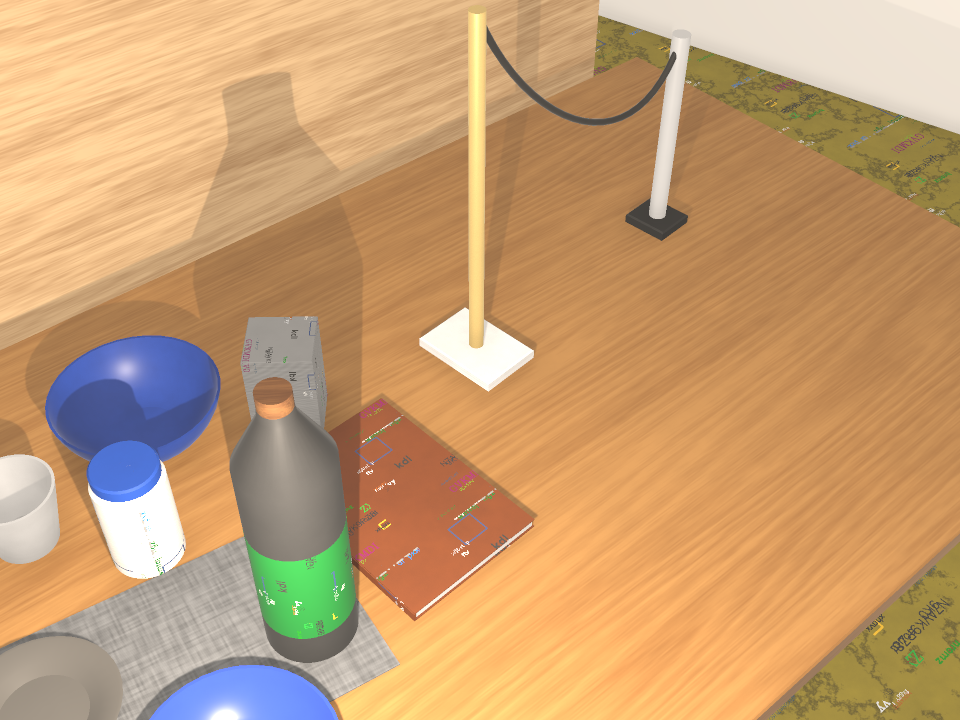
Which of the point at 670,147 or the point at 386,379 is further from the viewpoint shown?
the point at 670,147

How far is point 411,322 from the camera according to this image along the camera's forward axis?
1398mm

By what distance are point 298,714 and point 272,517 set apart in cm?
20.3

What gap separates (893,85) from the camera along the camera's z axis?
3.04 metres

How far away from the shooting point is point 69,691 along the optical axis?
1.03 metres

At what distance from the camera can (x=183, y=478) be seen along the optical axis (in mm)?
1217

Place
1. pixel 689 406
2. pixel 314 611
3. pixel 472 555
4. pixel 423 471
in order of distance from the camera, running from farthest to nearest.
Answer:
pixel 689 406 → pixel 423 471 → pixel 472 555 → pixel 314 611

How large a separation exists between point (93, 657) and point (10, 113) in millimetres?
649

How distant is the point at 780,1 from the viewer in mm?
3100

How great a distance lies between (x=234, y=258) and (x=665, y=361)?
56.9 centimetres

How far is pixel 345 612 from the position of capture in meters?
1.04

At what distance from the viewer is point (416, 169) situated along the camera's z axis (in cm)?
163.4

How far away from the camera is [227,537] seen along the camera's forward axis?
3.809 ft

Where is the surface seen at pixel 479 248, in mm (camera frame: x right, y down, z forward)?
(-1, -121, 1242)

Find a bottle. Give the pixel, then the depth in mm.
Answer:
[295, 527], 919 mm

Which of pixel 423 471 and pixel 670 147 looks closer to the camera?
pixel 423 471

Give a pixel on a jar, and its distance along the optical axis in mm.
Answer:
(136, 509), 1047 mm

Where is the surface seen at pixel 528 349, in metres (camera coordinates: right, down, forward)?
(0.057, -0.012, 1.342)

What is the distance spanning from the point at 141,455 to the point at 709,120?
1.04 m
